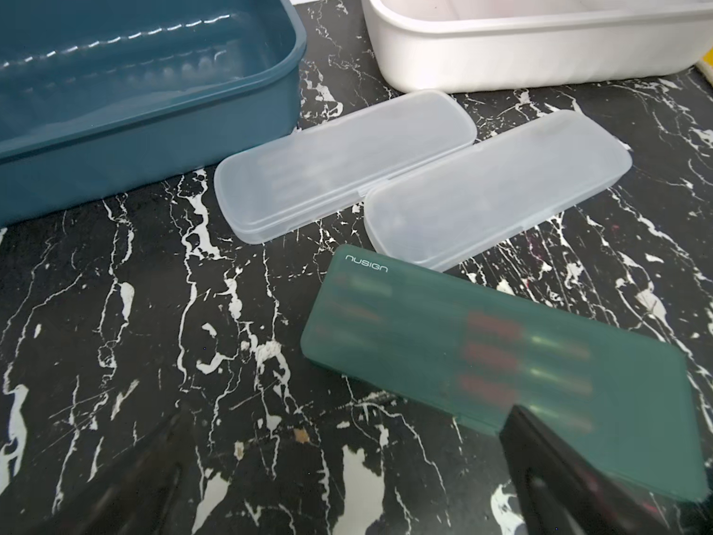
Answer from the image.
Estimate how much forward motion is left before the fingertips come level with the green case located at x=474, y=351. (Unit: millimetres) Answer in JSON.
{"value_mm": 67}
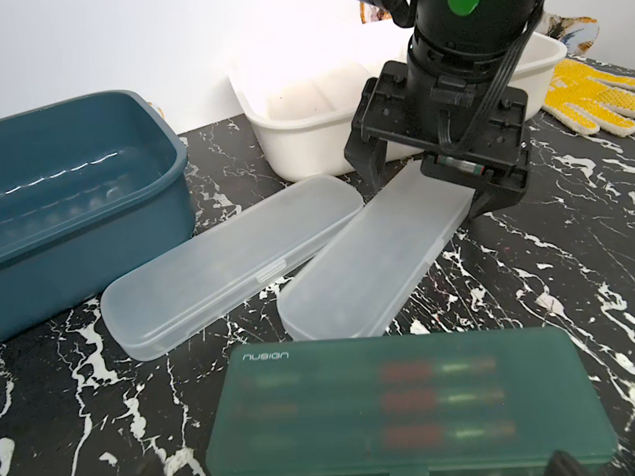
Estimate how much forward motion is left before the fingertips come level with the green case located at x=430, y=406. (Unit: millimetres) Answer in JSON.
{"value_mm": 84}
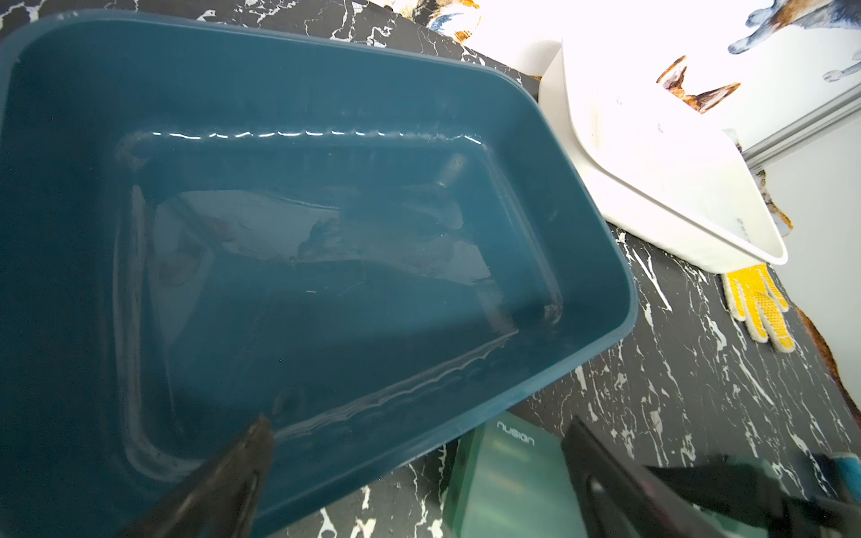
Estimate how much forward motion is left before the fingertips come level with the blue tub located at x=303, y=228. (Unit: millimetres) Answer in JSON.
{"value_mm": 147}
